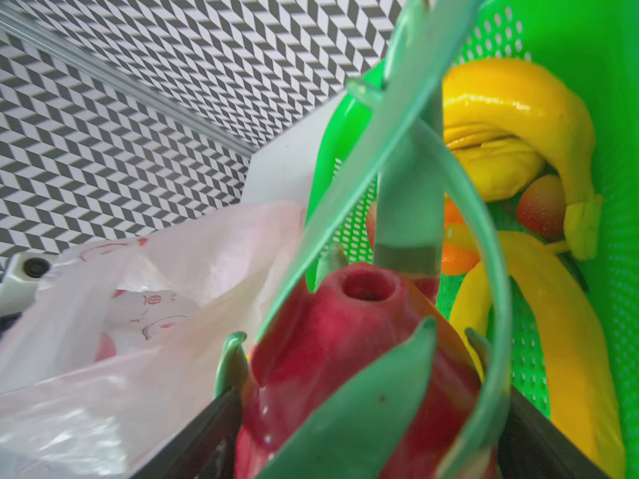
Operator: From the camera's viewpoint, is pixel <558, 115> closer in than pixel <230, 44>?
a: No
b: Yes
Robot: b
Operator: From the camera's viewpoint, is pixel <576, 146> closer in than pixel <237, 58>?
a: No
b: Yes
Robot: b
Operator: From the camera's viewpoint, is pixel <352, 50> closer in than pixel <537, 272>?
a: No
b: Yes
Robot: a
Operator: Report the depth value at pixel <253, 88>.
a: 624 mm
b: 1200 mm
Robot: a
Operator: Distance between pixel <558, 115> and pixel <352, 50> please
a: 166 mm
b: 627 mm
c: 258 mm
d: 402 mm
Robot: d
